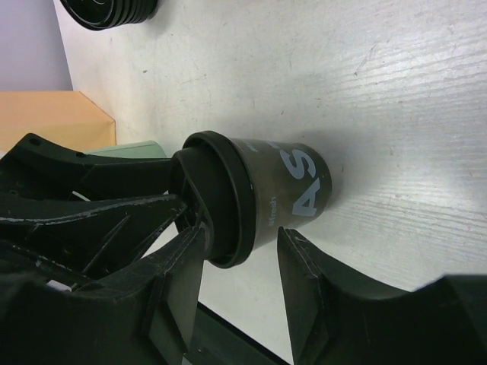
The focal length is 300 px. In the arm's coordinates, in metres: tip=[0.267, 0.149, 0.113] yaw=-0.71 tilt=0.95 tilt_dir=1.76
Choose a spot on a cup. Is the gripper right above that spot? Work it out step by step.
Cup: pixel (281, 194)
Spot straight below the gripper: (265, 207)
Gap right in the image ≈ -0.006 m (measured parallel to the ground, though from here the point appears right of the landing spot)
Gap up in the image ≈ 0.000 m
Image right, in the arm's axes = (cos(yaw), sin(yaw)) = (cos(-0.71), sin(-0.71)) = (0.758, -0.652)
Image up, in the arm's axes = (-sin(yaw), cos(yaw)) = (0.652, 0.758)
Move = gap right · image right + gap up · image up = -0.006 · (0.758, -0.652) + 0.000 · (0.652, 0.758) = (-0.005, 0.004) m
Target = tip + move = (0.267, 0.149) + (-0.005, 0.004) = (0.262, 0.153) m
Distance to move = √((-0.005)² + 0.004²) = 0.006 m
Lined up (within 0.02 m)? 0.006 < 0.02, so yes
